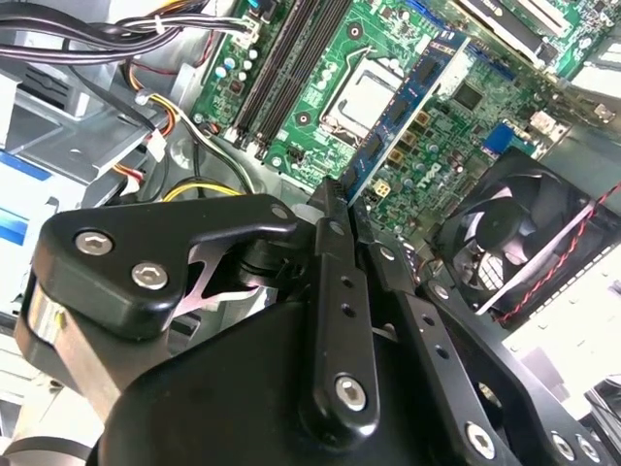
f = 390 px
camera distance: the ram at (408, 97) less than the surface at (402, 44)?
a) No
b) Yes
b
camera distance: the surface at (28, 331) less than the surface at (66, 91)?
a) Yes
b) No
a
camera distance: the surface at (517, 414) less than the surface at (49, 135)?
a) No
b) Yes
b
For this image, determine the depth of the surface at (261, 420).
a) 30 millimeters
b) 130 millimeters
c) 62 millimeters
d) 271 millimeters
c
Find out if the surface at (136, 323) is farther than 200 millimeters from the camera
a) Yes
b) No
b
